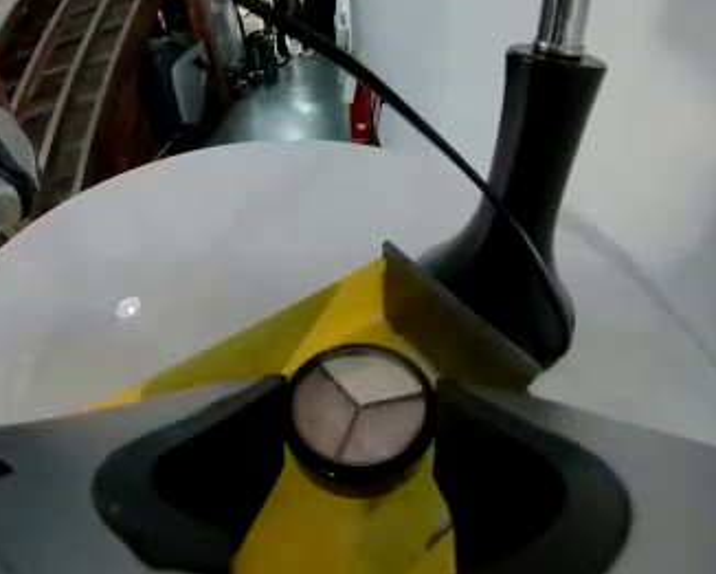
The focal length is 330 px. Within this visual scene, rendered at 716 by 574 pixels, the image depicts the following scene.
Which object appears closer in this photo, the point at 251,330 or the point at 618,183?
the point at 251,330

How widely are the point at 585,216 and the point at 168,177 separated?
0.414 metres

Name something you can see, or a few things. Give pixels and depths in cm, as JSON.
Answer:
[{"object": "yellow box", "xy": [249, 335], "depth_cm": 13.3}, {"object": "round compact", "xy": [363, 414], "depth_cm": 9.6}]

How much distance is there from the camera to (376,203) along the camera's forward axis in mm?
257

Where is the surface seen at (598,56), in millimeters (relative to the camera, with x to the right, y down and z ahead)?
(205, -183, 195)

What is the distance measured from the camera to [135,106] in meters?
1.387

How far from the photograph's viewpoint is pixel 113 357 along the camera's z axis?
0.174m

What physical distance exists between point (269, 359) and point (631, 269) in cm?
26.3

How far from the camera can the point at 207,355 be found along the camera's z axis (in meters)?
0.126

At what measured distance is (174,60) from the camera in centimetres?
149.2

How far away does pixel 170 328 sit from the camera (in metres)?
0.187

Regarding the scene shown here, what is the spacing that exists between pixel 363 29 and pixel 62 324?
89.31 inches

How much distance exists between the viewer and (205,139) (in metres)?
1.992

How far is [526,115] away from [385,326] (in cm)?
12.3

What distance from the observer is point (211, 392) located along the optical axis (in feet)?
0.272

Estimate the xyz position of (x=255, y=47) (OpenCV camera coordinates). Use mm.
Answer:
(-1067, -2377, 2714)

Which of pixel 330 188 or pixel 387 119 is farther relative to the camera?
pixel 387 119

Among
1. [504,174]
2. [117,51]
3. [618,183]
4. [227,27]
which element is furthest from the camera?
[227,27]
